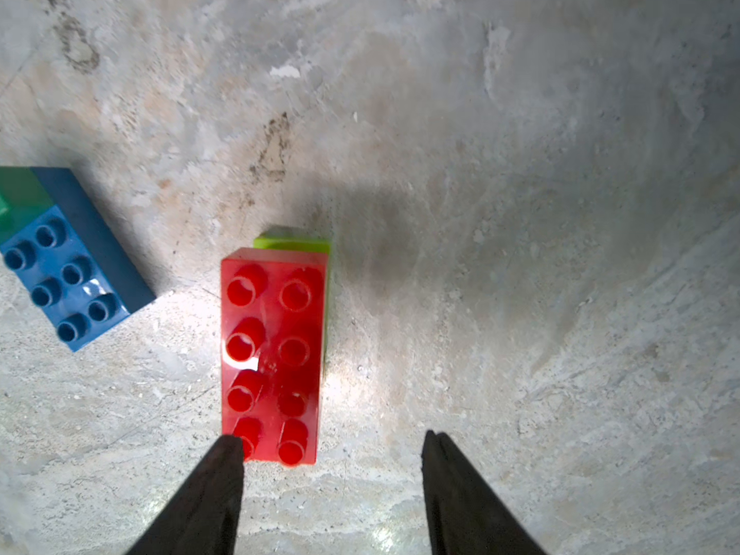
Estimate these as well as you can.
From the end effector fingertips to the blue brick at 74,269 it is 0.11 metres.
